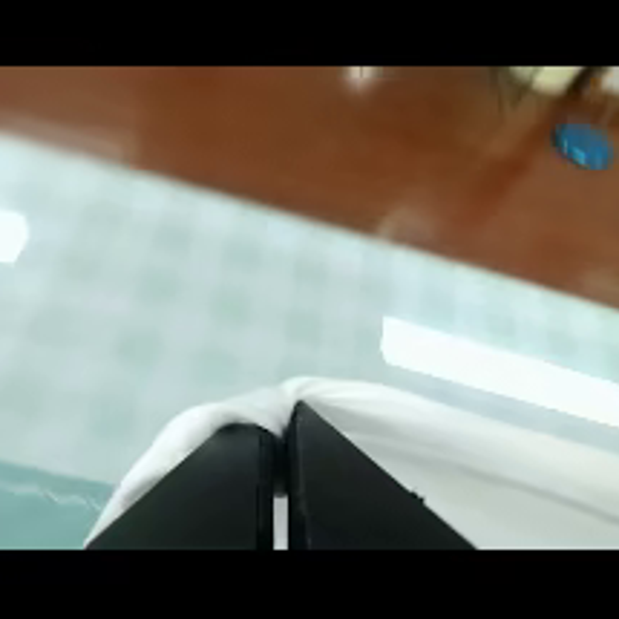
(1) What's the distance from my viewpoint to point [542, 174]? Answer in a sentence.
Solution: The estimated depth of point [542, 174] from the camera is 977 mm.
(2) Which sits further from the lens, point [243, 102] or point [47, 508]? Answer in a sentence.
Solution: Between point [243, 102] and point [47, 508], the one that lies farther from the camera is point [243, 102].
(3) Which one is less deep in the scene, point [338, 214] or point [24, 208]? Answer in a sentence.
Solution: Of point [338, 214] and point [24, 208], nearest the camera position is point [24, 208].
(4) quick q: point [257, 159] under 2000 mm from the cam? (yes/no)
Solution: Yes
